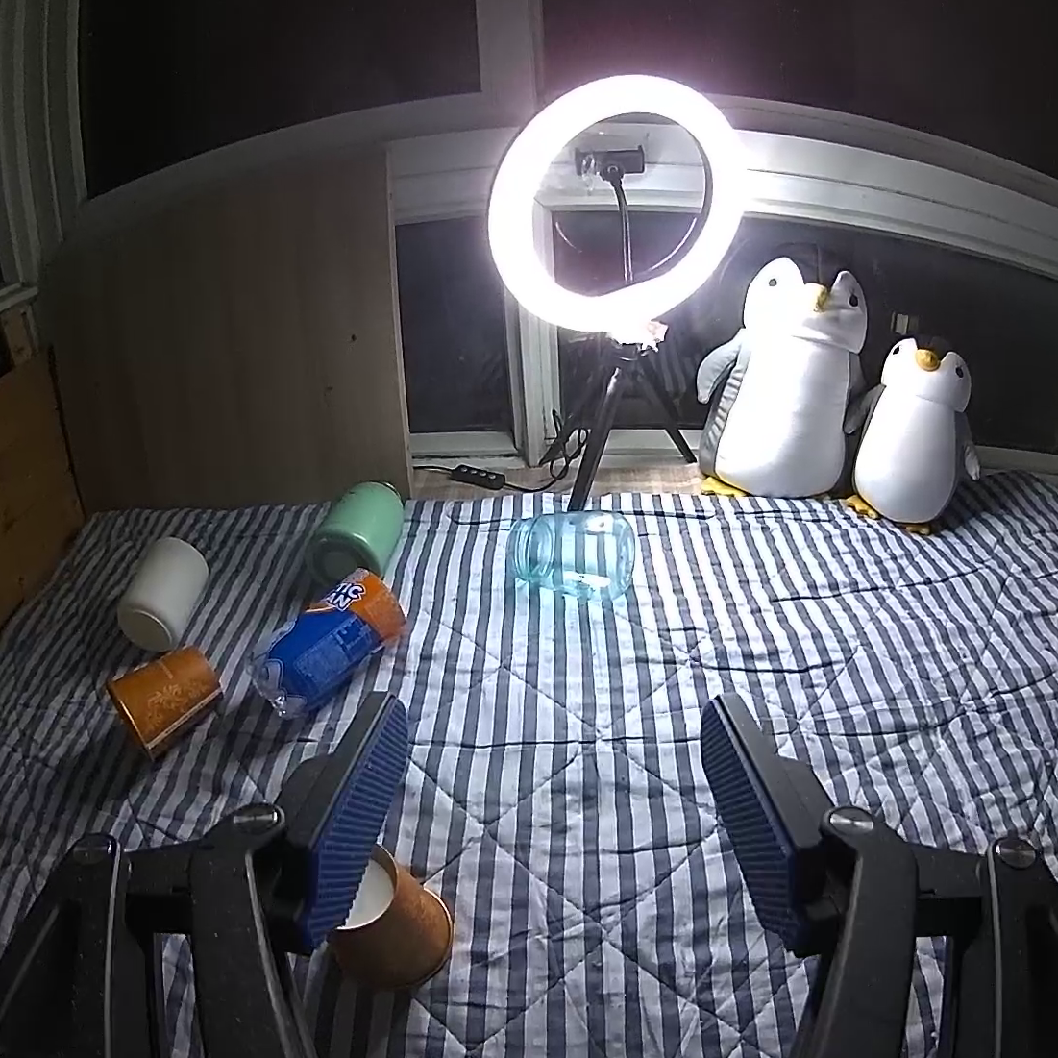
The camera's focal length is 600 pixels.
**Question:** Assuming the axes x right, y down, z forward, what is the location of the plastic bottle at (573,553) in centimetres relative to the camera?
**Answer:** [1.9, 0.3, 51.3]

